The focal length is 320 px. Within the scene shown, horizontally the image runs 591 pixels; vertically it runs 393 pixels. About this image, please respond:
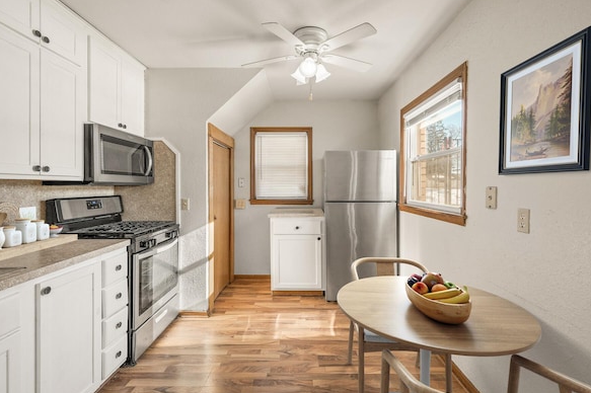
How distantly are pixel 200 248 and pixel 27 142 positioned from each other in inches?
66.0

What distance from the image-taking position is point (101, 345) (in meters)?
1.99

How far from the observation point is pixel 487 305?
146cm

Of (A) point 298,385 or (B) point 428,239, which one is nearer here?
(A) point 298,385

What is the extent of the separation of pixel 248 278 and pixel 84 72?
9.83 feet

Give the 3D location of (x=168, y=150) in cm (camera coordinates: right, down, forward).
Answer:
(-124, -45, 313)

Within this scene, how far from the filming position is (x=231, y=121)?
3702 mm

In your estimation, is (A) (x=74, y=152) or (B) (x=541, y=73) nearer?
(B) (x=541, y=73)

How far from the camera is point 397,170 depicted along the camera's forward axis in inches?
138

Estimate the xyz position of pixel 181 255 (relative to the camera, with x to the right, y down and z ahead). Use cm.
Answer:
(-112, 59, 318)

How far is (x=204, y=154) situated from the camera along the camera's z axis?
10.2 ft

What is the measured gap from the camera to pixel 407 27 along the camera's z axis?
225 cm

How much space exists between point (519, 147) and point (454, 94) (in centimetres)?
89

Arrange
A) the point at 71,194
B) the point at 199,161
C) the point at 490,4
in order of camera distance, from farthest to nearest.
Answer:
1. the point at 199,161
2. the point at 71,194
3. the point at 490,4

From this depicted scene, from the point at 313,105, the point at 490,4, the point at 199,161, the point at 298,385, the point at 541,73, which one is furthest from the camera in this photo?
the point at 313,105

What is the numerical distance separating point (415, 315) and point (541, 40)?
132 cm

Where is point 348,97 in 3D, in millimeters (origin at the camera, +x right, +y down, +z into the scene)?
(688, -1291, 4130)

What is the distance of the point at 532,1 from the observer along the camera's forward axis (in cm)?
143

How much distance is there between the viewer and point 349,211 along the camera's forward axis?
3.52 m

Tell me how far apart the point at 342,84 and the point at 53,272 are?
3102 mm

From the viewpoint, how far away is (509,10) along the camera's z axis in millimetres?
1590

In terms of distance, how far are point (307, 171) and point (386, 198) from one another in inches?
47.7

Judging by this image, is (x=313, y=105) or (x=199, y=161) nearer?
(x=199, y=161)
